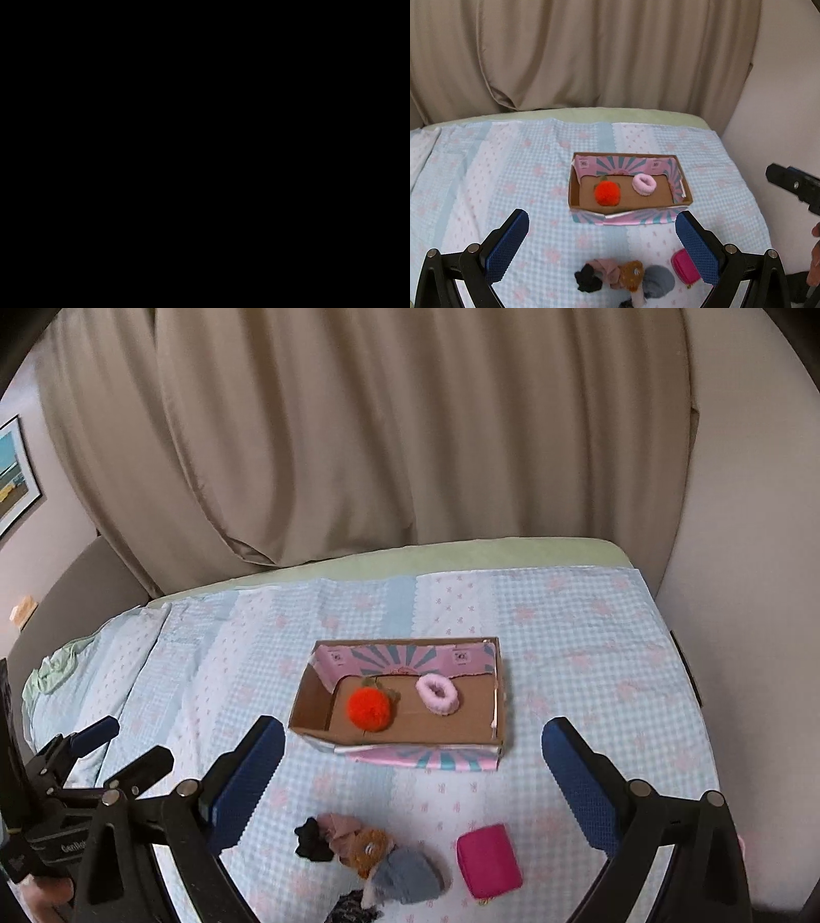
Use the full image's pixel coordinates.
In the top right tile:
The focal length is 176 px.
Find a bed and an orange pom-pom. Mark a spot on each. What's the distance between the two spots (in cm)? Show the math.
Bed: at (517, 173), depth ≈ 55.4 cm
Orange pom-pom: at (607, 194), depth ≈ 47.1 cm
Gap across the image ≈ 31.2 cm
Depth gap = 55.4 − 47.1 = 8.3 cm
Total distance = √(gap across the image² + depth gap²) = √(31.2² + 8.3²) = 32.3 cm
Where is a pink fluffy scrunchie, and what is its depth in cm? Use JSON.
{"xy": [643, 184], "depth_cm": 50.3}
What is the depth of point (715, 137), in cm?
74.9
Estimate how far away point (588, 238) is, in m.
0.44
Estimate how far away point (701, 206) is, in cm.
50.5
